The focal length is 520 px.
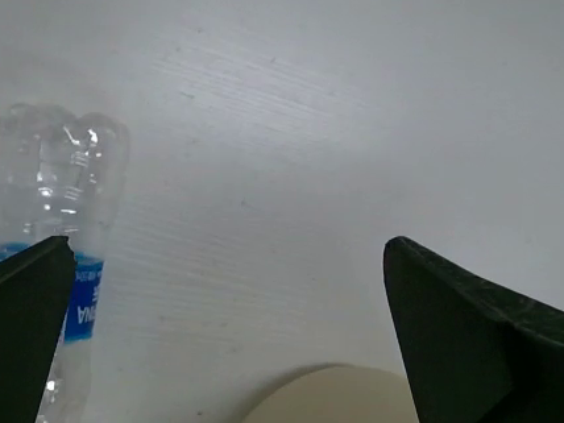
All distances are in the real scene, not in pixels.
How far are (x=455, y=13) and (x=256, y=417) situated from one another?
34.2 centimetres

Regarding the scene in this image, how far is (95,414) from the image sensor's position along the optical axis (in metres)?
0.32

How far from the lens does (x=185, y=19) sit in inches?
12.79

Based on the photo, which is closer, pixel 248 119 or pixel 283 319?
pixel 248 119

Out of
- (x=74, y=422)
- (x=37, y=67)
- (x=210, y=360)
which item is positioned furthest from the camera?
(x=210, y=360)

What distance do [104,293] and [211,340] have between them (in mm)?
80

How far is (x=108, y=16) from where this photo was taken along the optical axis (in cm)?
30.5

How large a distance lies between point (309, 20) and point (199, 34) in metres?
0.08

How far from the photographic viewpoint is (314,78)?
0.37m

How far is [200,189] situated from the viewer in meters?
0.34

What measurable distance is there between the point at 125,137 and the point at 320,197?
5.70 inches

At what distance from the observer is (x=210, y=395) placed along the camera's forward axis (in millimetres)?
356

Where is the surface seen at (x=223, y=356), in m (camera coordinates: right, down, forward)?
(-0.041, 0.100, 0.358)

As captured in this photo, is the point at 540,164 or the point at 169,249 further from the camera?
the point at 540,164

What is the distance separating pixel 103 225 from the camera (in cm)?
31.6

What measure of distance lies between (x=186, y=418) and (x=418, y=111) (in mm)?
284

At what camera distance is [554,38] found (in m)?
0.46

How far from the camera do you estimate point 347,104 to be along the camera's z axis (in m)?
0.38

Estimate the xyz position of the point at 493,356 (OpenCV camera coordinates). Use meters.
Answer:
(0.035, 0.024, 0.088)

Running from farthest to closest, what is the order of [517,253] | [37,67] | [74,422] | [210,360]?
[517,253]
[210,360]
[74,422]
[37,67]

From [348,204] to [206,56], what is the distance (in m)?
0.15

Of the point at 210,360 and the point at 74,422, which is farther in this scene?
the point at 210,360

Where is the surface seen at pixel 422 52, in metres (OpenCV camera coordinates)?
(0.109, -0.125, 0.405)
